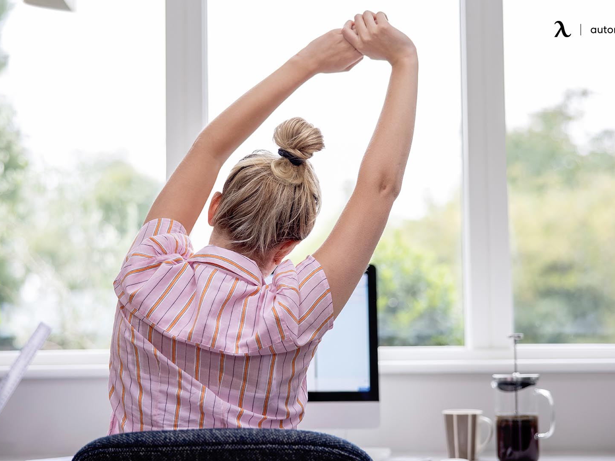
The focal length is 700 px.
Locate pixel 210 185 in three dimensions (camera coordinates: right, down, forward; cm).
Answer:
(-15, -7, 109)

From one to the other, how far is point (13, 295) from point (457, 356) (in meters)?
1.35

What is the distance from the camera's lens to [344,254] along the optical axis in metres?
0.86

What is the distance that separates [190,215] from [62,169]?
4.11 feet

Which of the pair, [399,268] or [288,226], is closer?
[288,226]

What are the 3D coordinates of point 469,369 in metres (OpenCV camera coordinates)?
(0.44, 0.38, 1.90)

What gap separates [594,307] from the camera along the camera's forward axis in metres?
2.10

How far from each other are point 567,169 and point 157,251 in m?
1.58

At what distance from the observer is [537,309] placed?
2.10m

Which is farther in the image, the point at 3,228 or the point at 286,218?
the point at 3,228

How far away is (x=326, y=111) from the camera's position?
2.14 metres

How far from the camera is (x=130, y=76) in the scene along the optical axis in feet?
7.12

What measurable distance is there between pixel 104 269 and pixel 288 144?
130 centimetres

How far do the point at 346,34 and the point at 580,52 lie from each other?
4.31 ft

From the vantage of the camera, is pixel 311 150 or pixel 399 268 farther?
pixel 399 268

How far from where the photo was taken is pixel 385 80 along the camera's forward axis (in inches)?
85.0

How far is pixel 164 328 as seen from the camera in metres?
0.83

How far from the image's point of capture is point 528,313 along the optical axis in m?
2.09

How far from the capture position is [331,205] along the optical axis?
2.12 meters

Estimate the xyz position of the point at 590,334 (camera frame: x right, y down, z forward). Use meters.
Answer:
(0.84, 0.31, 2.10)

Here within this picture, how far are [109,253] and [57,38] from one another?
2.34ft
